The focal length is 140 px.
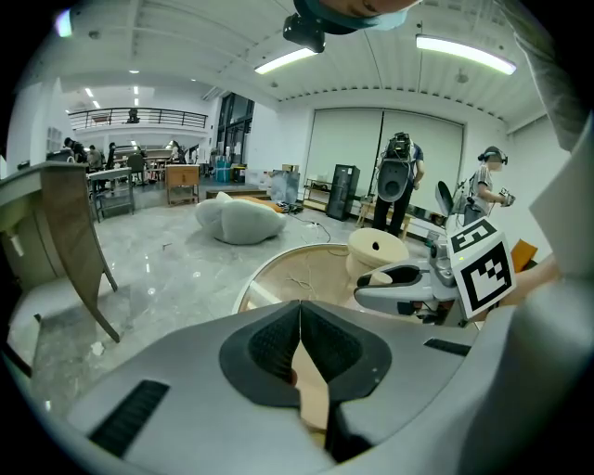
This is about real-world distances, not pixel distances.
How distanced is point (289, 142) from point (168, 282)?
4.283 metres

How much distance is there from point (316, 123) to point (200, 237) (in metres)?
3.936

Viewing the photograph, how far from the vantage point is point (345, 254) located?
493 millimetres

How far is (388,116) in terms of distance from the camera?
7.309ft

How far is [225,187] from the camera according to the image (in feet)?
11.190

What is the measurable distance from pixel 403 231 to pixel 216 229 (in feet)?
9.185

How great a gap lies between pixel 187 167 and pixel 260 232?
238.0 cm

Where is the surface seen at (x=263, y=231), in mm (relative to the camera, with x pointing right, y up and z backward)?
(-296, 16, -1251)

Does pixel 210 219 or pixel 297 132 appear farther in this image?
pixel 297 132

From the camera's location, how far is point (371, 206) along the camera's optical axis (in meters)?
2.199

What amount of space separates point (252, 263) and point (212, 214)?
0.536m

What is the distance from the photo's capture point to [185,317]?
540mm

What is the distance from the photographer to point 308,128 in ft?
10.716

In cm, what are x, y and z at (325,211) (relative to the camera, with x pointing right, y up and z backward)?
(69.1, 49.8, -321.6)

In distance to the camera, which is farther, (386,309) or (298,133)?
(298,133)

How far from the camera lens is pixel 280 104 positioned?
3.434 metres

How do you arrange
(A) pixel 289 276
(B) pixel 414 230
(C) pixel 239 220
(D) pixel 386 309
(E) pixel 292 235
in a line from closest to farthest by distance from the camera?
(D) pixel 386 309 < (A) pixel 289 276 < (C) pixel 239 220 < (E) pixel 292 235 < (B) pixel 414 230

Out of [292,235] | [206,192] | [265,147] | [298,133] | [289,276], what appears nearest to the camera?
[289,276]

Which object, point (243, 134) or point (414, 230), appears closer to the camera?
point (414, 230)

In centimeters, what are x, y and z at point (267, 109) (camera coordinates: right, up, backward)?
(-95.1, 423.2, -378.7)

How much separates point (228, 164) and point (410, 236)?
19.481 ft

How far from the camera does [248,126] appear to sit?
4.906 m

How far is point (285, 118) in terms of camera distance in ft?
11.592
